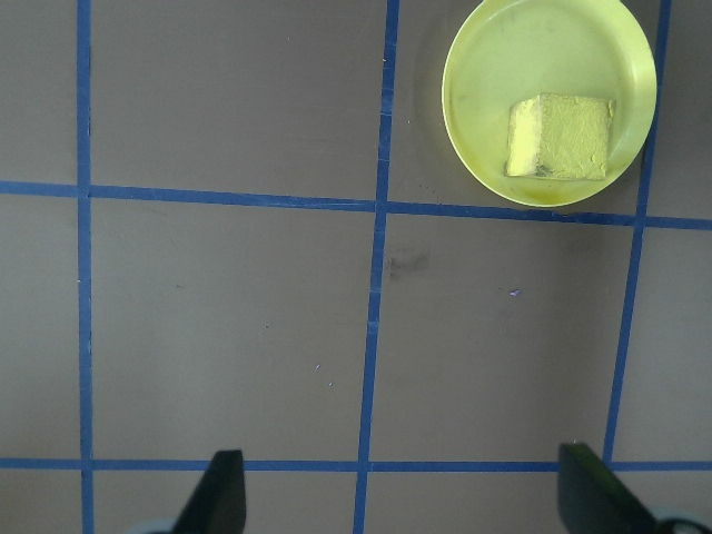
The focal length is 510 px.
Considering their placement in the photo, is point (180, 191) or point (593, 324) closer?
point (180, 191)

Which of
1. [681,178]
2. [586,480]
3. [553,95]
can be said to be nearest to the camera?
[586,480]

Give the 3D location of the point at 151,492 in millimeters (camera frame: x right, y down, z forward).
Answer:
(-188, 204, 462)

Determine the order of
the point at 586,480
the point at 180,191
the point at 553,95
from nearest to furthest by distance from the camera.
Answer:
the point at 586,480, the point at 553,95, the point at 180,191

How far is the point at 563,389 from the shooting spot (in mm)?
485

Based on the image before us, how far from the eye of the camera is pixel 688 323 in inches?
19.19

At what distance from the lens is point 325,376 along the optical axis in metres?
0.461

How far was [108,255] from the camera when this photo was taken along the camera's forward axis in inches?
16.81

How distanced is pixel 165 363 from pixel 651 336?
446mm

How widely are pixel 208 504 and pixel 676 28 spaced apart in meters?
0.521

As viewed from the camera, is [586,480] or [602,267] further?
[602,267]

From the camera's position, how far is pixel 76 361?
0.438m

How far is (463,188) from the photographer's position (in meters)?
0.447

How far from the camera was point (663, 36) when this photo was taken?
44.4cm

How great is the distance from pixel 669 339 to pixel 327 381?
32.6cm

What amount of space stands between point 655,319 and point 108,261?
49.4 cm

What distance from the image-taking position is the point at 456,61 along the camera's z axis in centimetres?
42.3

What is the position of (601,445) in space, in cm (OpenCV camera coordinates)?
(23.4, 17.4, 49.9)

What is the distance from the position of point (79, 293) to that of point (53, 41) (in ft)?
0.656

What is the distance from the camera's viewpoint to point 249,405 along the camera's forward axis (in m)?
0.458

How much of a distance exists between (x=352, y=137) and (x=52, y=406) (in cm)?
34.5

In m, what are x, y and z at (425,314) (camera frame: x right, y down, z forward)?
(0.058, 0.043, 0.461)

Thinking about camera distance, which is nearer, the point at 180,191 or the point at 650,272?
the point at 180,191
